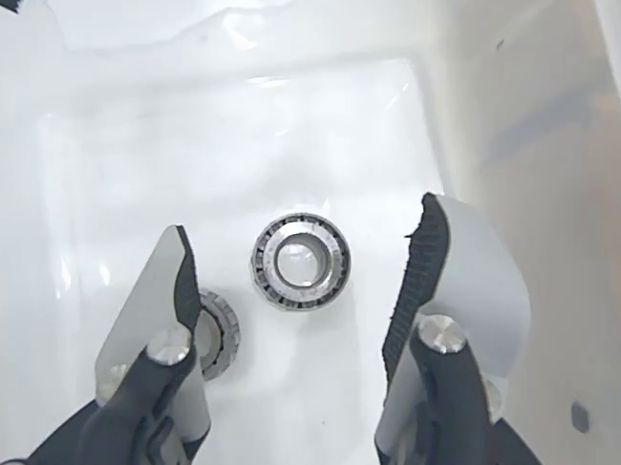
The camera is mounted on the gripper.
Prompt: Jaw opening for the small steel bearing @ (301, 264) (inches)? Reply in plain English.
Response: I'd estimate 1.5 in.

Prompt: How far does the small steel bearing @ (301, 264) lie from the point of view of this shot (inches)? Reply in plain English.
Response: That's 7.4 in.

